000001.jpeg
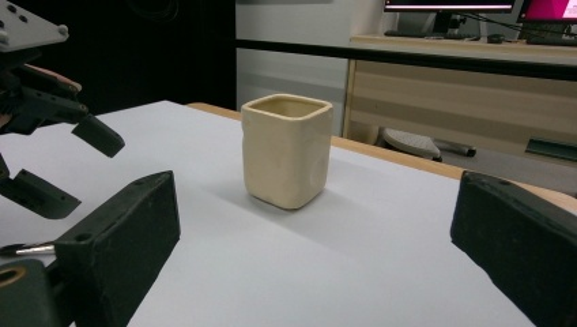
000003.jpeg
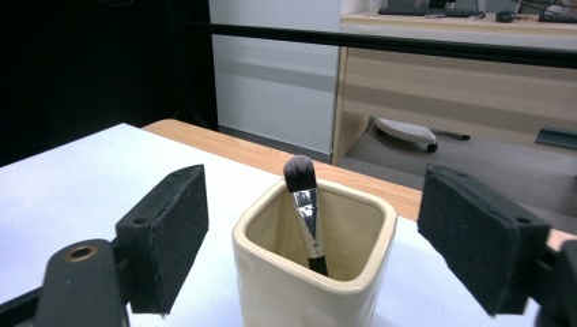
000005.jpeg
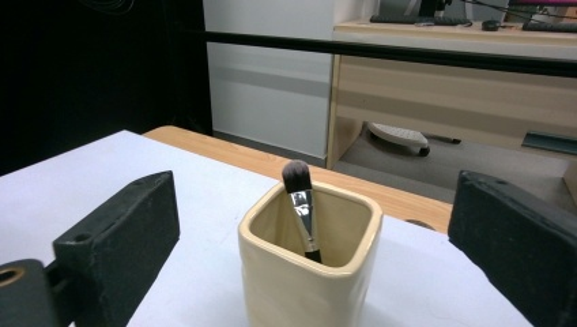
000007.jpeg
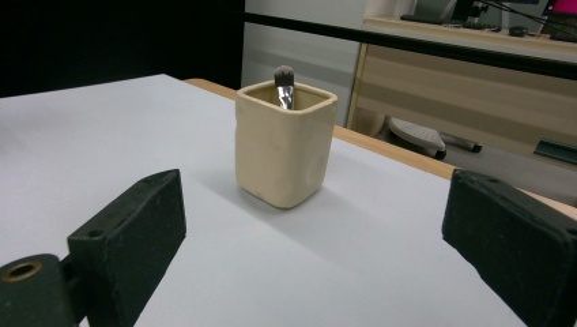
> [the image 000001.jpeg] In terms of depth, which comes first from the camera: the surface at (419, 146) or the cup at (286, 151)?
cup at (286, 151)
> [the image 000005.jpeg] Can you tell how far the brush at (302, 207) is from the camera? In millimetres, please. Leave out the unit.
221
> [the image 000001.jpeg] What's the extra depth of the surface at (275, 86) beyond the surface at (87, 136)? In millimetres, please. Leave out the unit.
1529
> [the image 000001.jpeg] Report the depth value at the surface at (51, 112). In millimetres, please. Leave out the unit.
246
